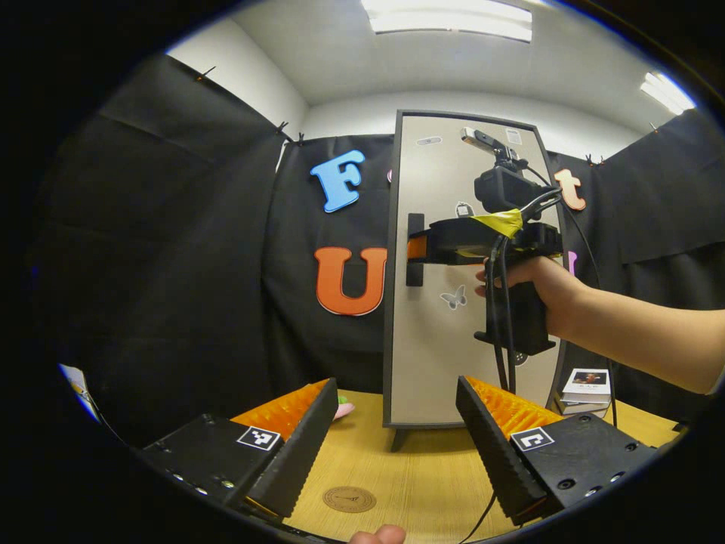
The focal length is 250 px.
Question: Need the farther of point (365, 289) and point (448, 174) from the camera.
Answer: point (365, 289)

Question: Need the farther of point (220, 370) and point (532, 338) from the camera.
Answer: point (220, 370)

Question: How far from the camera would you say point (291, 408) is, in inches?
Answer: about 4.2 in

